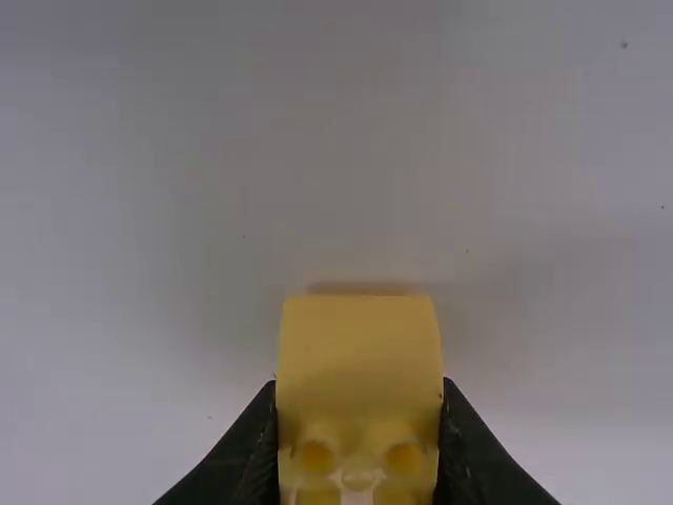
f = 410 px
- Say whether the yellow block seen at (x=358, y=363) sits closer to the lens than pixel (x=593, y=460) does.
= Yep
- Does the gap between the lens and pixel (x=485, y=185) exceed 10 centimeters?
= Nope
